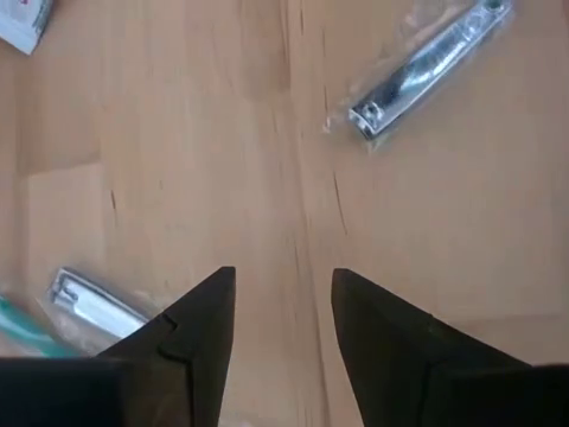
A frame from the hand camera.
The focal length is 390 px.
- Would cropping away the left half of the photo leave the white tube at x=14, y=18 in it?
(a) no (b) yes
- a
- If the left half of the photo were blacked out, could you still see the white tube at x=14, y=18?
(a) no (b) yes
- a
